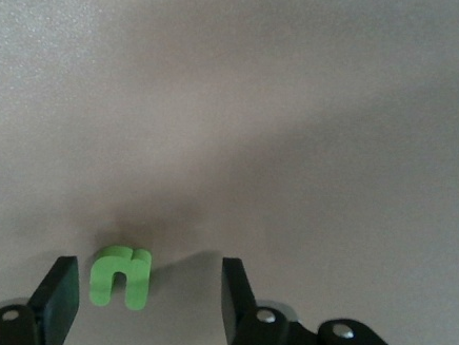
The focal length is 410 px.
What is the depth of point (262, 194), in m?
0.16
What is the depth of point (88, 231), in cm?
16.6
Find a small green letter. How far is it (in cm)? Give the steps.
Location: (115, 259)
Edge pixels: (90, 273), (149, 280)
Size in the image = √((149 − 90)² + (280 − 273)²) = 59 px
Physical size ≈ 2.4 cm
Depth = focal length × physical size / size in the image = 410 × 2.4 / 59 = 16.7 cm
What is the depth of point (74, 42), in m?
0.15
